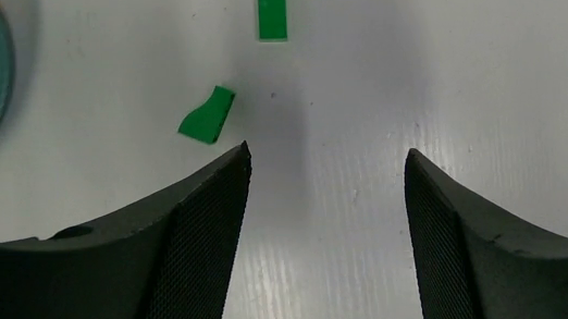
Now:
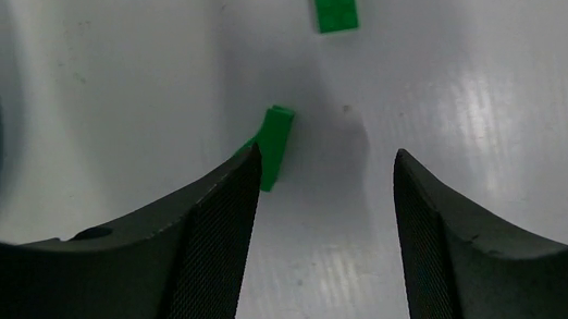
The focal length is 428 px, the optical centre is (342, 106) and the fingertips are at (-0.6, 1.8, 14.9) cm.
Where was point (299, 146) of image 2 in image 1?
[236, 118]
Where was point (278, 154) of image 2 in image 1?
[220, 121]
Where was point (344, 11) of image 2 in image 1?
[277, 27]
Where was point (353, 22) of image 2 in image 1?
[283, 35]
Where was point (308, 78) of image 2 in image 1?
[247, 71]
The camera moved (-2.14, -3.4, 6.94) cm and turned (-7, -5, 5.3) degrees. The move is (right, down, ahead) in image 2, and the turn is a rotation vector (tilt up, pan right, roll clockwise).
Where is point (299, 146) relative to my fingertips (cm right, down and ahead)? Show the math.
Match in image 1: (236, 118)
Lens distortion: small
With the camera's turn undone = (236, 118) rotated by (7, 5, -5.3) degrees = (274, 74)
Disparity in y = 74 - 146 = -72 px
Pixels from centre = 74 - 106 = -32 px
Depth = (focal length * move down - pixels from centre * move ahead) / disparity = (428 * (-3.4) - (-32) * 6.94) / (-72) = (-1455.2 - (-222.08)) / (-72) = -1233.12 / (-72) = 17.1 cm
Right of the camera = (x - centre x) * depth / focal length = (299 - 342) * 17.1 / 428 = -1.7 cm
Down from the camera = (y - centre y) * depth / focal length = (146 - 106) * 17.1 / 428 = 1.6 cm
Offset = (right, down, depth) - fingertips = (-1.7, 1.6, 17.1) - (-0.6, 1.8, 14.9) = (-1.1, -0.2, 2.2) cm
Between the fingers? no
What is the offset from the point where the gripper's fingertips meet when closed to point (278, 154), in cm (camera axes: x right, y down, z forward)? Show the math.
Match in image 1: (220, 121)
Lens distortion: small
With the camera's turn undone = (220, 121) rotated by (7, 5, -5.3) degrees = (259, 78)
Disparity in y = 78 - 154 = -76 px
Pixels from centre = 78 - 106 = -28 px
Depth = (focal length * move down - pixels from centre * move ahead) / disparity = (428 * (-3.4) - (-28) * 6.94) / (-76) = (-1455.2 - (-194.32)) / (-76) = -1260.88 / (-76) = 16.6 cm
Right of the camera = (x - centre x) * depth / focal length = (278 - 342) * 16.6 / 428 = -2.5 cm
Down from the camera = (y - centre y) * depth / focal length = (154 - 106) * 16.6 / 428 = 1.9 cm
Offset = (right, down, depth) - fingertips = (-2.5, 1.9, 16.6) - (-0.6, 1.8, 14.9) = (-1.9, 0.1, 1.7) cm
Between the fingers? maybe
